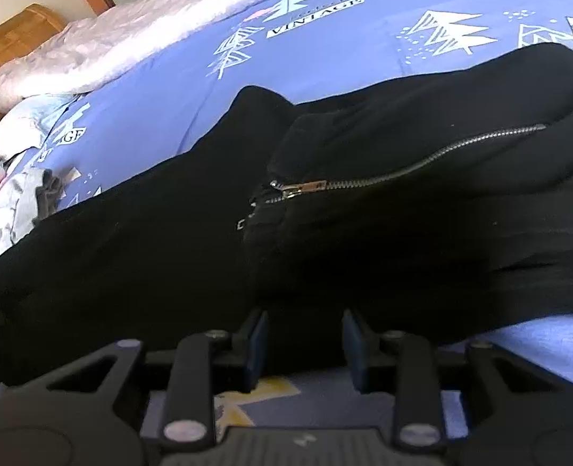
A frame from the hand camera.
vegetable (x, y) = vegetable not found
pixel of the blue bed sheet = column 364, row 36
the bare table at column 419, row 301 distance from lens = no bare table in this image
